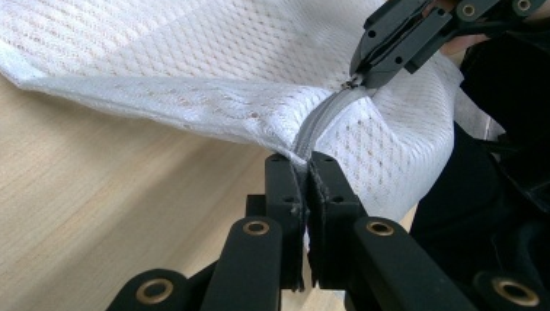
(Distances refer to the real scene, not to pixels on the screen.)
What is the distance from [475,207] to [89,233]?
35.0 cm

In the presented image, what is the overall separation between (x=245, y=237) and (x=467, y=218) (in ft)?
1.09

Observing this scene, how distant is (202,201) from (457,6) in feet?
0.46

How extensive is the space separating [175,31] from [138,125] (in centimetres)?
6.2

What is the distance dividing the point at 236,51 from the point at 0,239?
14.1 centimetres

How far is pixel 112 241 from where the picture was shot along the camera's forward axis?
122 millimetres

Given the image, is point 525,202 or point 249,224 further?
point 525,202

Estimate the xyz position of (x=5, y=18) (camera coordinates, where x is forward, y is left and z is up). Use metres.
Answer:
(0.132, 0.114, 0.058)

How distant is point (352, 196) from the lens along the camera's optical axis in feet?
0.26

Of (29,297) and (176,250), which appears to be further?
(176,250)

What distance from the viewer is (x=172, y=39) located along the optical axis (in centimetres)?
17.0

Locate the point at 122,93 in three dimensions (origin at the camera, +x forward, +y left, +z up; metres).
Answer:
(0.112, 0.054, 0.022)

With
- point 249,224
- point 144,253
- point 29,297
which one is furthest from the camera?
point 144,253

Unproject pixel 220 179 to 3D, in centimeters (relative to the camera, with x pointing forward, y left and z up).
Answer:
(15.5, 2.7, -1.2)

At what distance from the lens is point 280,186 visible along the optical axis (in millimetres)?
86

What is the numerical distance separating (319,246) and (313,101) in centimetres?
6.4

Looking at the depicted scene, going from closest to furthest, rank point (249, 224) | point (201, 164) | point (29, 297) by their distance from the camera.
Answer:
1. point (249, 224)
2. point (29, 297)
3. point (201, 164)

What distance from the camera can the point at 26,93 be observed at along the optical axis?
0.13 m

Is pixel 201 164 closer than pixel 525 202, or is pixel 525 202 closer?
pixel 201 164

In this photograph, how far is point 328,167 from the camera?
95 millimetres

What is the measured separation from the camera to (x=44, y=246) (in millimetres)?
111

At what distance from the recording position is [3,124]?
11.9 centimetres

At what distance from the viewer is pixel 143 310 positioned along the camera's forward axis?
51 mm
